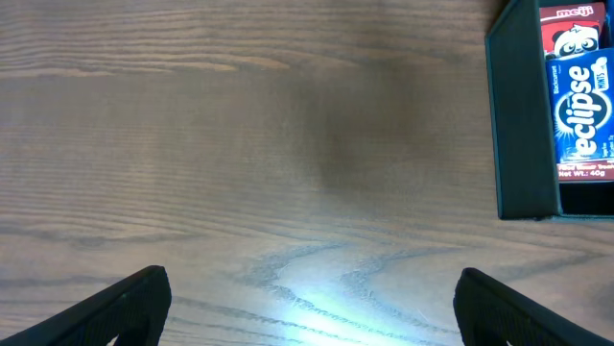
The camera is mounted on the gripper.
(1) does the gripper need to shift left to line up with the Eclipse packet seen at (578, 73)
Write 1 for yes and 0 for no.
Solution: 0
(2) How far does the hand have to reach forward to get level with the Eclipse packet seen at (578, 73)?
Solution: About 0.155 metres.
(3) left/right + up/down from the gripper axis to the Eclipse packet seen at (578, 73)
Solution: 0.189 metres right, 0.040 metres up.
